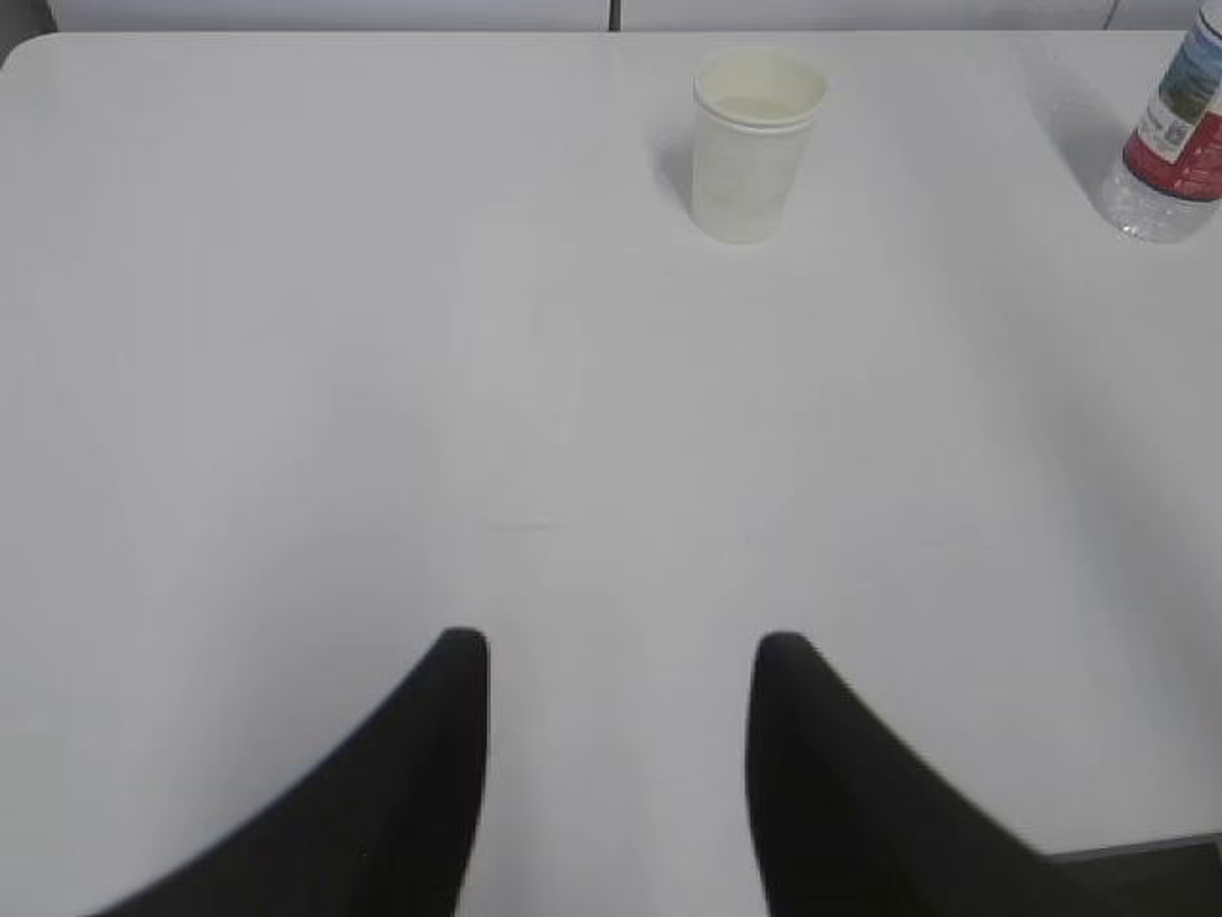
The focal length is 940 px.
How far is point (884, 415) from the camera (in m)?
0.46
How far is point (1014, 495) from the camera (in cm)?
43.6
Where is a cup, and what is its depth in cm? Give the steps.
Location: (757, 94)
Endpoints: (755, 242), (762, 47)
Apparent size = √((762 − 755)² + (242 − 47)²) = 195 px
Real size ≈ 10.3 cm
Depth = focal length × real size / apparent size = 940 × 10.3 / 195 = 49.7 cm
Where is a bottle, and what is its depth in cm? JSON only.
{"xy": [1159, 191], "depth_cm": 53.2}
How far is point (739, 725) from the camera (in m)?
0.36
